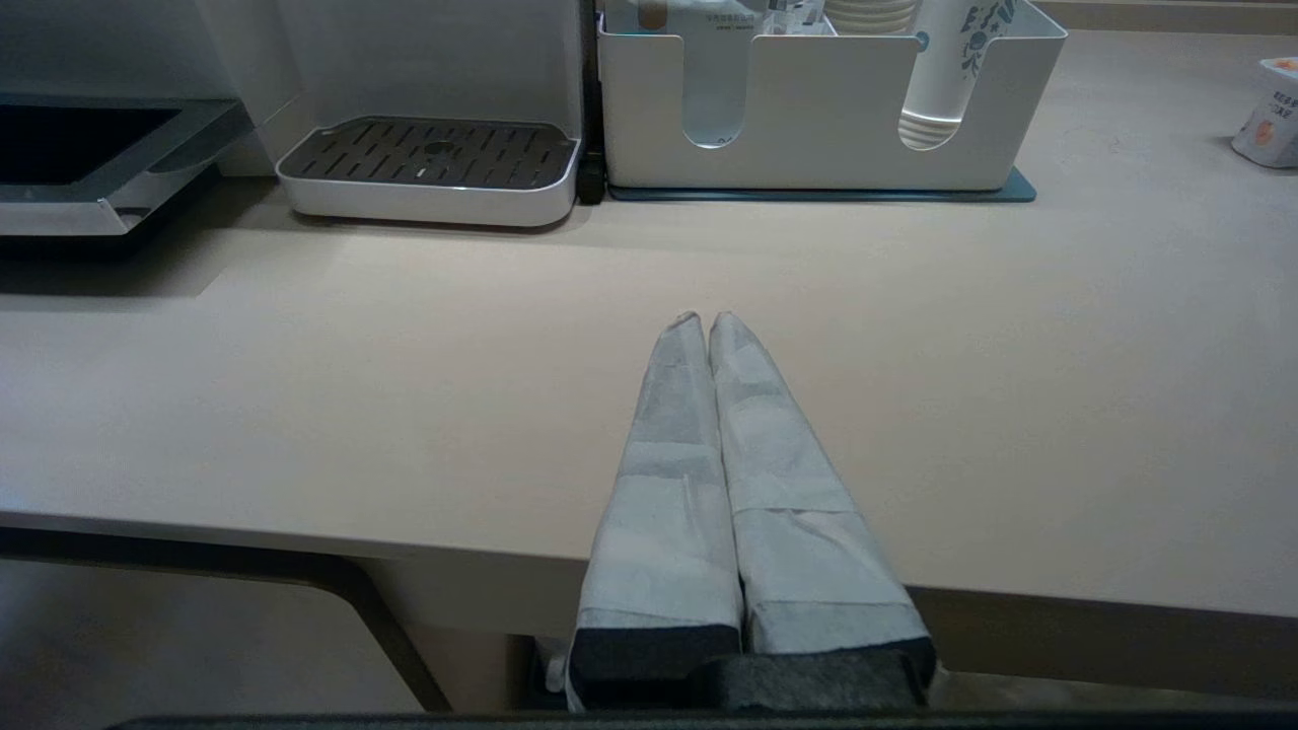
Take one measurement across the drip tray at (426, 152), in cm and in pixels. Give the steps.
Actual span ~ 18.4 cm
Endpoints: (297, 147), (567, 158)
Span in the image = sqrt((567 - 297)**2 + (158 - 147)**2) = 270 px
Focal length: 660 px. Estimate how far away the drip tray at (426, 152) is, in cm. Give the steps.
Depth = focal length * actual span / span in the image = 660 * 18.4 / 270 = 45.0 cm
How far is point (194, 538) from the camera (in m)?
0.273
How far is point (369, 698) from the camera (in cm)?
38.6
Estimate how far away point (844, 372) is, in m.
0.335
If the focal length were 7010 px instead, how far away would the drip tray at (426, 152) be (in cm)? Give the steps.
Depth = focal length * actual span / span in the image = 7010 * 18.4 / 270 = 477.7 cm
